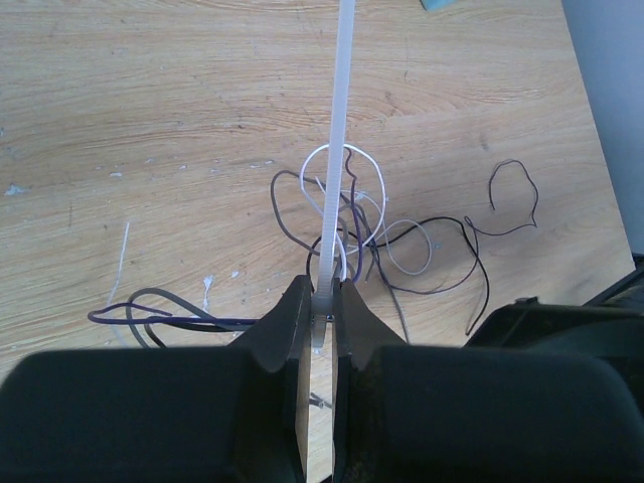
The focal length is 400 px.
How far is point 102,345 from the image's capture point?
293mm

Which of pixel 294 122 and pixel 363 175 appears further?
pixel 363 175

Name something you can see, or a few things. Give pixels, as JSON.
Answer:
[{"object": "looped wires", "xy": [403, 236]}, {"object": "zip tie", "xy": [337, 151]}]

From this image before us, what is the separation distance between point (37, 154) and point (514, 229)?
54.2 centimetres

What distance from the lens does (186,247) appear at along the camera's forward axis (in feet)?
1.084

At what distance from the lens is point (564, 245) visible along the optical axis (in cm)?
59.5

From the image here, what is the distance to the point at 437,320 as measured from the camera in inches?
17.92

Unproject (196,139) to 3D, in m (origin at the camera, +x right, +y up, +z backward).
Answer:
(-0.110, 0.091, -0.344)

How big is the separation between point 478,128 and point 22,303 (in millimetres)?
530

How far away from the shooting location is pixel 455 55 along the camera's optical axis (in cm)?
52.4

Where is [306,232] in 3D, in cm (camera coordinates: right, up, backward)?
(-1.6, 0.9, -38.7)

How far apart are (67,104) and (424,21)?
42.3 cm

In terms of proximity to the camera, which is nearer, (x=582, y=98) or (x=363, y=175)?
(x=363, y=175)

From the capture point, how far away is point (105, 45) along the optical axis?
12.45 inches

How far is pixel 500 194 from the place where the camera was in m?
0.536

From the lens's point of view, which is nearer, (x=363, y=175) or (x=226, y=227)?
(x=226, y=227)

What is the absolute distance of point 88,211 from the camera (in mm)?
298

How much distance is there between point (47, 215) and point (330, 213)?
0.258 meters
